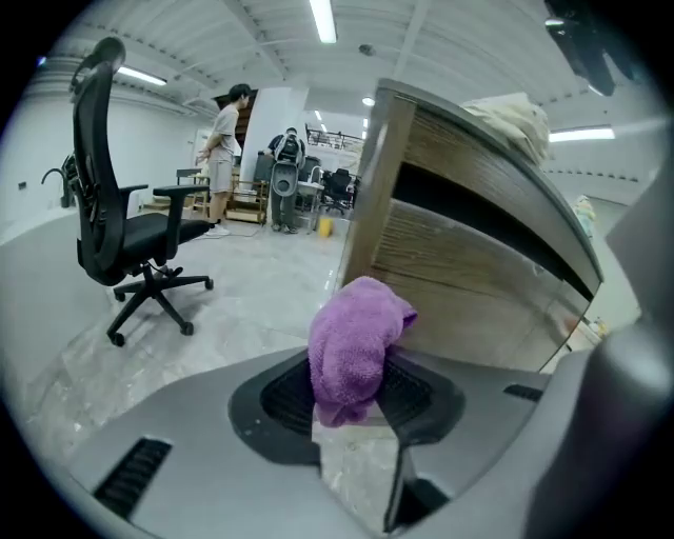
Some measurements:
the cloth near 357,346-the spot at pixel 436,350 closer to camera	The cloth near 357,346
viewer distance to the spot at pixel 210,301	76.0 centimeters
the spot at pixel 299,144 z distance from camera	173.1 centimeters
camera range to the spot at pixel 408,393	6.2 centimeters
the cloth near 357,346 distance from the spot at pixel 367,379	2.1 centimeters
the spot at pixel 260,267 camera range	123.1 centimeters
